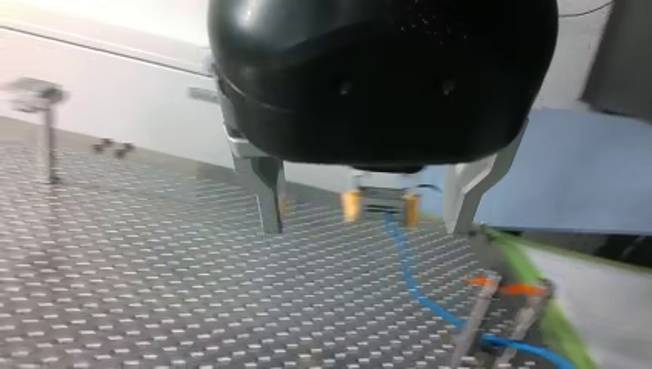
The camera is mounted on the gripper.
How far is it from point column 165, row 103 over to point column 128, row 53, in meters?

0.131

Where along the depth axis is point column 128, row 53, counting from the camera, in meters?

1.043

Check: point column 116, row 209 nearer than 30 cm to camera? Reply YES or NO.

NO

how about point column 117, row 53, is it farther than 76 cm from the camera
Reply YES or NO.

YES

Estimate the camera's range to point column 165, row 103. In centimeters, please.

108.4

